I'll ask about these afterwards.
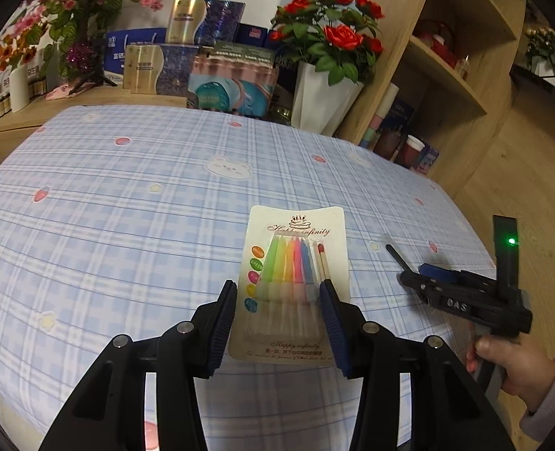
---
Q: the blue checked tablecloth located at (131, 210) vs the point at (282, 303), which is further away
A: the blue checked tablecloth located at (131, 210)
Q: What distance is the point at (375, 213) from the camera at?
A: 13.5 inches
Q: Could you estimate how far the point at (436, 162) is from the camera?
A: 26.9 inches
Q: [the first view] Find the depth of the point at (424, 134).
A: 28.9 inches
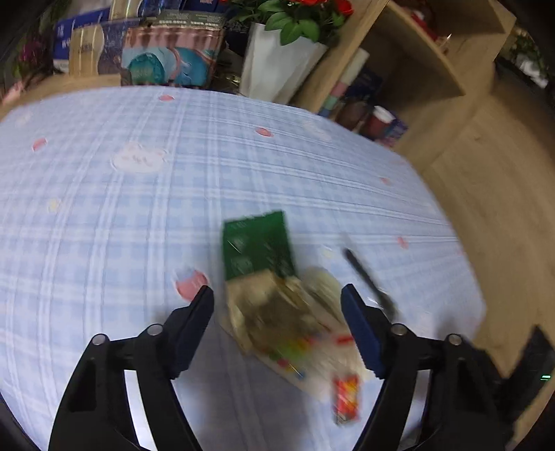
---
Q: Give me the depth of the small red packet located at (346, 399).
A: 4.8 inches
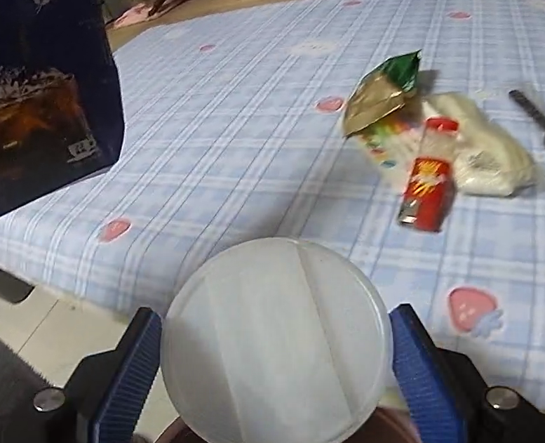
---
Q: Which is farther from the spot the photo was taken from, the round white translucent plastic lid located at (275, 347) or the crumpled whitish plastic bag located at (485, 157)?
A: the crumpled whitish plastic bag
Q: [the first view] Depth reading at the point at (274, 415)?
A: 4.7 inches
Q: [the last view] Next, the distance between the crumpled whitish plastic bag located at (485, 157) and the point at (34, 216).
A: 15.3 inches
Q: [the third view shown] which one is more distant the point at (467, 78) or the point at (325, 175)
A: the point at (467, 78)
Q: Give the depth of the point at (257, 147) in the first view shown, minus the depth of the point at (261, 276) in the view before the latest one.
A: 9.1 inches
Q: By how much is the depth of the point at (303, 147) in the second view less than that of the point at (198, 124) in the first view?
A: 2.2 inches
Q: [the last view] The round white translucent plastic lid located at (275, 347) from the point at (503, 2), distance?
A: 22.4 inches
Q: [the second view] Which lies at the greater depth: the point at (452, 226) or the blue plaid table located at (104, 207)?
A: the point at (452, 226)
